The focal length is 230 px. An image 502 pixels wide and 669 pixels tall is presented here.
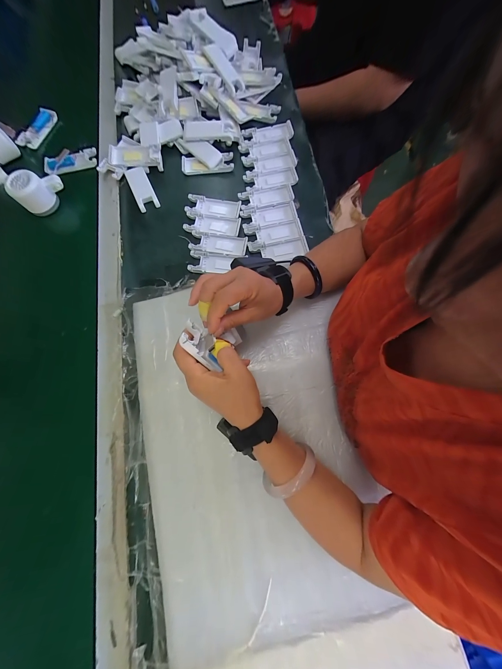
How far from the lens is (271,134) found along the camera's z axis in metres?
0.486

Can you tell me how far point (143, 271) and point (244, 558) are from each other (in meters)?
0.462

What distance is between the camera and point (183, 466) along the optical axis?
0.324 m

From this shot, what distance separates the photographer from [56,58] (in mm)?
799

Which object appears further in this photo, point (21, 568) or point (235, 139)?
point (21, 568)

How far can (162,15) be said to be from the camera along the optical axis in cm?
49.8

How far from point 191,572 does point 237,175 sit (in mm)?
662

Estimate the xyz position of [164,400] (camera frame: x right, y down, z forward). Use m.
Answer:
(-0.132, 0.100, 0.346)

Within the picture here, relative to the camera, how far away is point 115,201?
1.484 feet

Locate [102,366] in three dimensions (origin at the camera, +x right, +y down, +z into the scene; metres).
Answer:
(-0.240, 0.052, 0.370)

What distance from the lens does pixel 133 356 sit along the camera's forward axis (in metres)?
0.372

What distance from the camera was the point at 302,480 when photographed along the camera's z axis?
0.255 m

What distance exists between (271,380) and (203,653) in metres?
0.333

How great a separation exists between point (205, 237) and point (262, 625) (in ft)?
1.881

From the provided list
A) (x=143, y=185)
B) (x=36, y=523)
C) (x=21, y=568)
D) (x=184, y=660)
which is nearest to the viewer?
(x=184, y=660)

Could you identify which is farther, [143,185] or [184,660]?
[143,185]

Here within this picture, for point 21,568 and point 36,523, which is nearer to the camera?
point 21,568

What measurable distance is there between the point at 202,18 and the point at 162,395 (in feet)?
2.532

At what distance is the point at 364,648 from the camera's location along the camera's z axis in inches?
10.77

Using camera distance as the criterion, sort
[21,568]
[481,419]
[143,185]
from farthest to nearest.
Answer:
[21,568] → [143,185] → [481,419]

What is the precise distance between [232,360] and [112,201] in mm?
437

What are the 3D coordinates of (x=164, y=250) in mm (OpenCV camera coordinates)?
(-163, -158, 430)

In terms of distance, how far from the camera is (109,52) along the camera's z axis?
497mm
